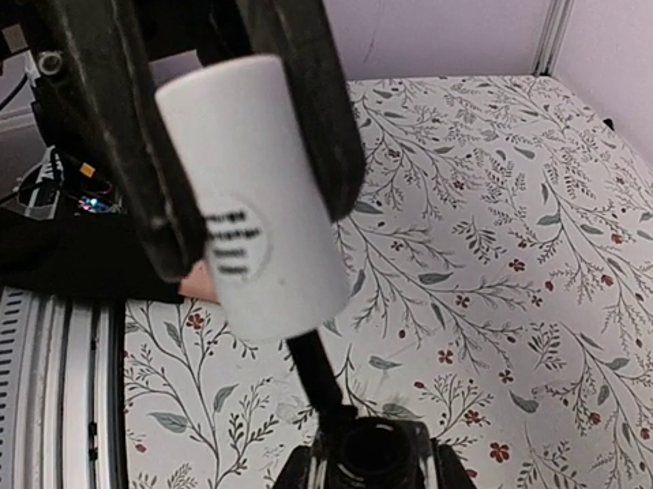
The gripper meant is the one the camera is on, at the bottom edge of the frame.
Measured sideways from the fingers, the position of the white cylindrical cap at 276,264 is 1.1cm left.
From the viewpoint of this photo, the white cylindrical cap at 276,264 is 4.8cm away.
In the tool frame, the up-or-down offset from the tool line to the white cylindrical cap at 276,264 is 6.3cm up.
